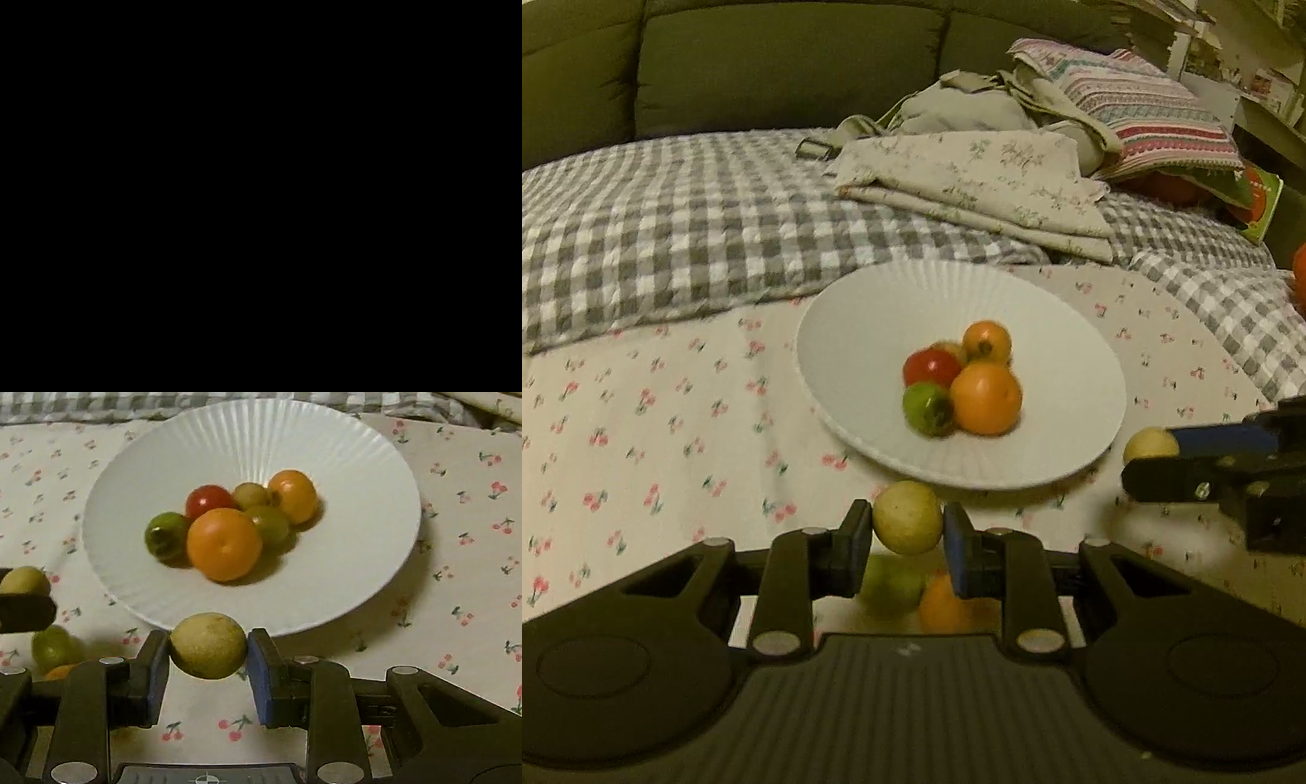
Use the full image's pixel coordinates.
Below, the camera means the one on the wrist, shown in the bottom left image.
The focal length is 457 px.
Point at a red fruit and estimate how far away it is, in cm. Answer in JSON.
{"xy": [209, 501], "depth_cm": 28.6}
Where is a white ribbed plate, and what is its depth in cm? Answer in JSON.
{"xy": [239, 420], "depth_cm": 35.0}
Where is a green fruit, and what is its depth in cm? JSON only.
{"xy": [51, 646], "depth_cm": 24.6}
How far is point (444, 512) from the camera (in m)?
0.288
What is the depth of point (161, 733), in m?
0.221
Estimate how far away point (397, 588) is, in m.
0.259
